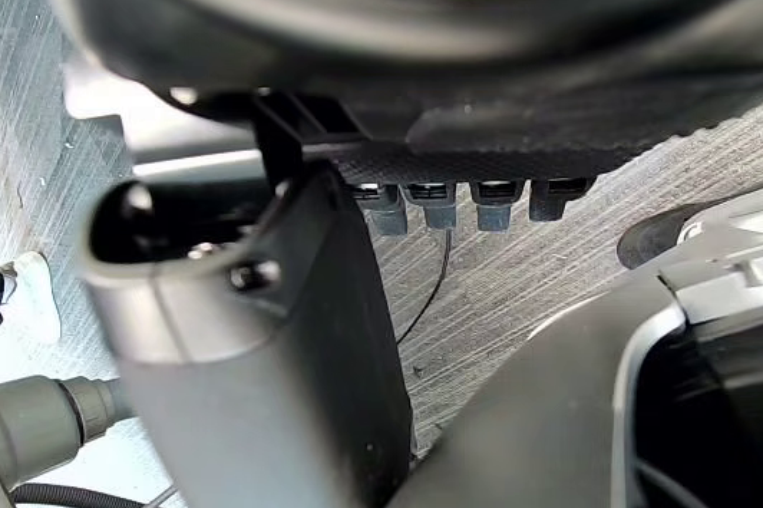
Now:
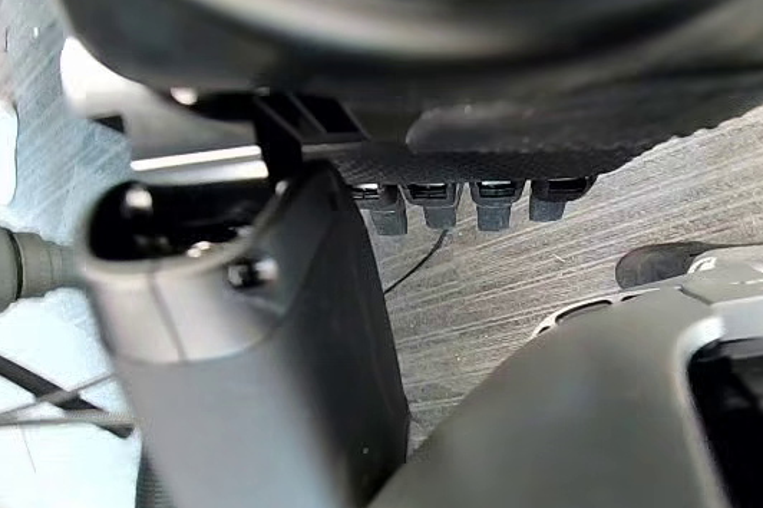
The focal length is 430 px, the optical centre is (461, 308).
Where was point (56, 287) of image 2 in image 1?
[112, 423]
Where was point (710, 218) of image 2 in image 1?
[694, 177]
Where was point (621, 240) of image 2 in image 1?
[614, 222]
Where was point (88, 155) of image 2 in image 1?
hidden
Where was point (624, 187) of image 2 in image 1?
hidden
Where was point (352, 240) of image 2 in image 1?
on the gripper
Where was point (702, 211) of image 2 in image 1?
[684, 172]
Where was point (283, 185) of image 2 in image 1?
on the gripper
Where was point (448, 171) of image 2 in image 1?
on the gripper
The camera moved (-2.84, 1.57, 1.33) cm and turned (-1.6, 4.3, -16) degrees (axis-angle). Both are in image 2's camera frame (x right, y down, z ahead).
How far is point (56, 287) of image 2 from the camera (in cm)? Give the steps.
In image 1: (112, 423)
Lens distortion: small
With the camera's turn undone = (112, 423) rotated by (1.6, -4.3, 16) degrees = (38, 306)
Parallax in y = 306 - 287 = 19 px
Pixels from centre = 306 - 308 = -2 px
Depth = (focal length * move down - pixels from centre * move ahead) / parallax = (430 * 1.57 - (-2) * 1.33) / 19 = (675.1 - (-2.66)) / 19 = 677.76 / 19 = 35.7 cm
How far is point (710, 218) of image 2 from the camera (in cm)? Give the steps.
In image 1: (694, 177)
Lens distortion: small
With the camera's turn undone = (694, 177) rotated by (1.6, -4.3, 16) degrees = (683, 232)
Parallax in x = 683 - 710 = -27 px
Pixels from centre = 683 - 461 = 222 px
Depth = (focal length * move right - pixels from centre * move ahead) / parallax = (430 * (-2.84) - 222 * 1.33) / (-27) = (-1221.2 - 295.26) / (-27) = -1516.46 / (-27) = 56.2 cm
